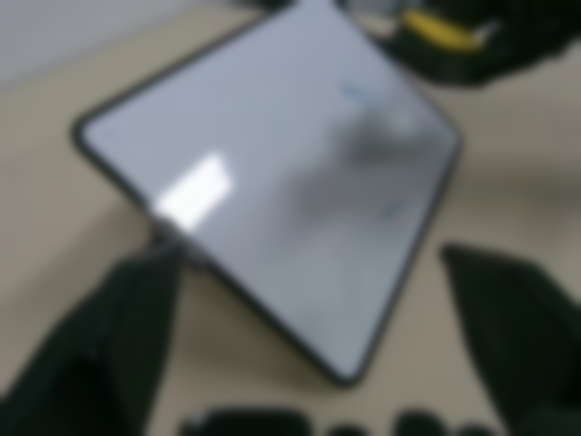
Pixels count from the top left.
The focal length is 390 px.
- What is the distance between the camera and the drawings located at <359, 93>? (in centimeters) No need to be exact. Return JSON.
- {"answer_cm": 31}
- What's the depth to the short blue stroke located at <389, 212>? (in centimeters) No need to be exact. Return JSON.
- {"answer_cm": 27}
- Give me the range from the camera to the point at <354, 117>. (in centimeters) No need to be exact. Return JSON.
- {"answer_cm": 29}
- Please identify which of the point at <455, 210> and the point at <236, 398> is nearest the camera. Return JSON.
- {"answer": "point at <236, 398>"}
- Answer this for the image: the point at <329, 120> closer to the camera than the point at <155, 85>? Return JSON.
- {"answer": false}
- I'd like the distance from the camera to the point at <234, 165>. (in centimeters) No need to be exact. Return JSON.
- {"answer_cm": 22}
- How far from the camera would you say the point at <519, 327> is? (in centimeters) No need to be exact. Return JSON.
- {"answer_cm": 7}
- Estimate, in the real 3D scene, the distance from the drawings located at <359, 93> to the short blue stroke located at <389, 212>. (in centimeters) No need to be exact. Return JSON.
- {"answer_cm": 11}
